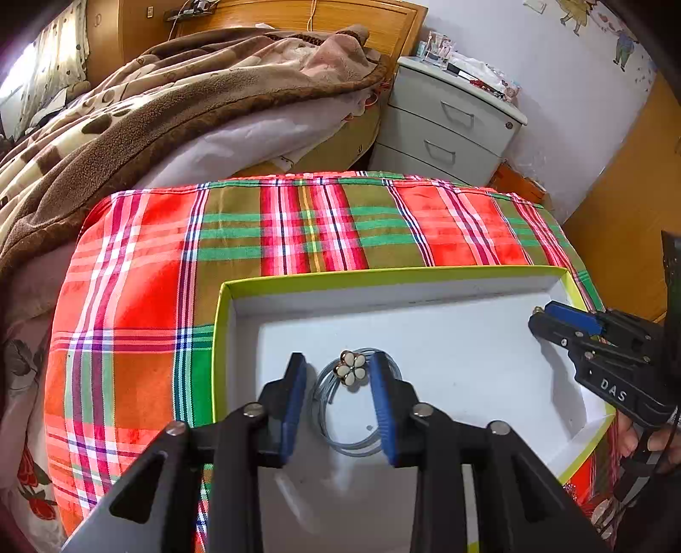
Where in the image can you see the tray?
(383, 289)

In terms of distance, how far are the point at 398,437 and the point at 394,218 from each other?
0.530 feet

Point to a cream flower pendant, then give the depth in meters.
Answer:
[351, 368], 0.118 meters

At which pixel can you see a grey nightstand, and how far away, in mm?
[447,119], 578 mm

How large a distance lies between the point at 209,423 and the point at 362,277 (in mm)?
106

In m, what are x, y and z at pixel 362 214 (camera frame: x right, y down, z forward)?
(0.019, -0.059, 0.189)

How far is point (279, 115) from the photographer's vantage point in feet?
1.111

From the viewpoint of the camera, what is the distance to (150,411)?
99 mm

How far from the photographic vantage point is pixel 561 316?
15.5 centimetres

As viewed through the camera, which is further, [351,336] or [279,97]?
[279,97]

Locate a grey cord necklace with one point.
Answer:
(340, 425)

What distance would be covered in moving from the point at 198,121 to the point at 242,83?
129 millimetres

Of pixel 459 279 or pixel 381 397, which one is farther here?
pixel 459 279

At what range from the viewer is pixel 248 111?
0.984ft

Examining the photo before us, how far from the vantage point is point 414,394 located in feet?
0.290

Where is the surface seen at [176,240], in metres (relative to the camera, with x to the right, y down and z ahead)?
(-0.105, -0.034, 0.147)

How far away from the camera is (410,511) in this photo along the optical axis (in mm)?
94

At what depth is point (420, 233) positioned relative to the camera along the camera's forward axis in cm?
18.9

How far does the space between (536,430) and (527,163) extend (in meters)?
1.133

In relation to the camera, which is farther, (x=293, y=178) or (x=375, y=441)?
(x=293, y=178)

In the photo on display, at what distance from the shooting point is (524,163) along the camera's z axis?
0.779m

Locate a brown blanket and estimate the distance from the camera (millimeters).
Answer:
(170,106), 236 millimeters
